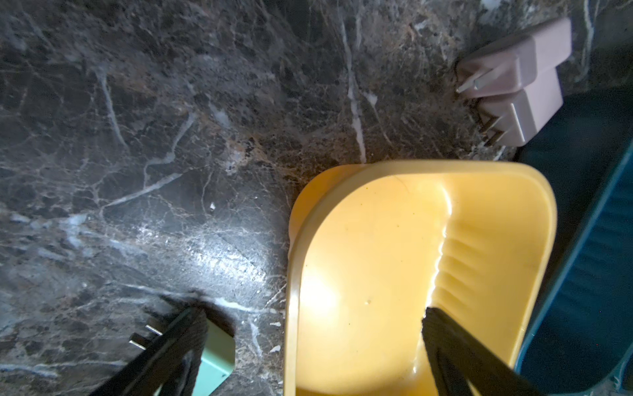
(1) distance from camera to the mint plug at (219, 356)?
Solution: ~5.7 inches
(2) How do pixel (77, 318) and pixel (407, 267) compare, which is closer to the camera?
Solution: pixel (77, 318)
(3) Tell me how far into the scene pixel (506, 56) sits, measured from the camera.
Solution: ~5.1 inches
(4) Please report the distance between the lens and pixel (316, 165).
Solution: ~6.1 inches
